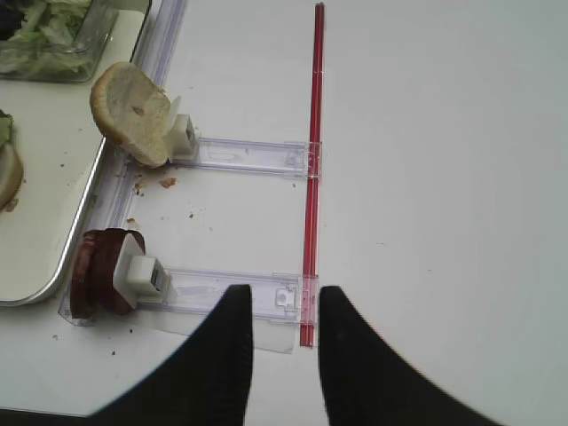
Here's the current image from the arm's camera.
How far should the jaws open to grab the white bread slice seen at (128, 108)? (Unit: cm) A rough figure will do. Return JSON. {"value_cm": 7}
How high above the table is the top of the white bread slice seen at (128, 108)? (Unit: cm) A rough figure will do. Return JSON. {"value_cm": 9}
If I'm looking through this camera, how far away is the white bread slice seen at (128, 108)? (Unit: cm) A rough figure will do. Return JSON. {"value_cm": 35}
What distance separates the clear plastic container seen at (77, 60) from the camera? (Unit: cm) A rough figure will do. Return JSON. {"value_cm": 42}
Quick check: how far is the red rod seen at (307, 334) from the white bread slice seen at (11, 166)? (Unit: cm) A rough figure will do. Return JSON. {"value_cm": 29}
